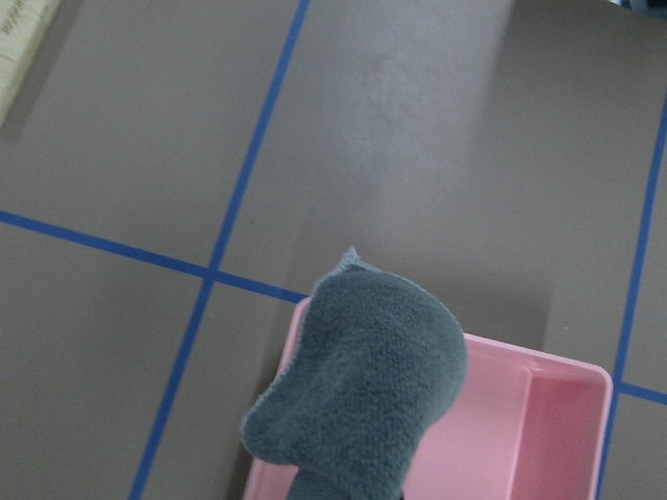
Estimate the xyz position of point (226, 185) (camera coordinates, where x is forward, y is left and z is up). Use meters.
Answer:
(0.460, 0.103, 0.060)

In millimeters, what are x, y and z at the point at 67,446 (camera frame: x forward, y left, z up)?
(415, 231, -171)

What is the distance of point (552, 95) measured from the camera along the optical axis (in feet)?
1.663

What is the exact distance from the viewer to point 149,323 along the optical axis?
43.6 cm

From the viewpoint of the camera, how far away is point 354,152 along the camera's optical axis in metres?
0.477

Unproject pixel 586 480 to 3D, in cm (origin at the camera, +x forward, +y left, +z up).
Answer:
(35.7, -18.7, -17.3)

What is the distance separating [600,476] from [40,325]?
21.10 inches

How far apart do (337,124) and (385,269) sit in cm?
15.2

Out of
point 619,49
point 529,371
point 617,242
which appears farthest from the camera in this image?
point 619,49

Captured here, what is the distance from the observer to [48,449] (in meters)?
0.414

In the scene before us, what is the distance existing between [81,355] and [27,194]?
157mm

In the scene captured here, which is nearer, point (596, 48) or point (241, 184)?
point (241, 184)

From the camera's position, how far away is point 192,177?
458 mm

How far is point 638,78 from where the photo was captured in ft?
1.704

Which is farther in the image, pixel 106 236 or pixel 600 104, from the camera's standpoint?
pixel 600 104

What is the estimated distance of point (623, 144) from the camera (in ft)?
1.661

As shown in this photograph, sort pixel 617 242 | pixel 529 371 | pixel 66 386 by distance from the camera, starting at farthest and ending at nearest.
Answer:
1. pixel 617 242
2. pixel 529 371
3. pixel 66 386

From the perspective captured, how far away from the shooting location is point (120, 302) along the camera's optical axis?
1.432ft

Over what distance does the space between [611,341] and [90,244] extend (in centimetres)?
50.7

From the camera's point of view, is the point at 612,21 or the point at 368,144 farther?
the point at 612,21

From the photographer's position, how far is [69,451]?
1.361 ft

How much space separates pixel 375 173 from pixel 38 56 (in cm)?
34.3

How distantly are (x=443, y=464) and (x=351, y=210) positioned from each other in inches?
9.81
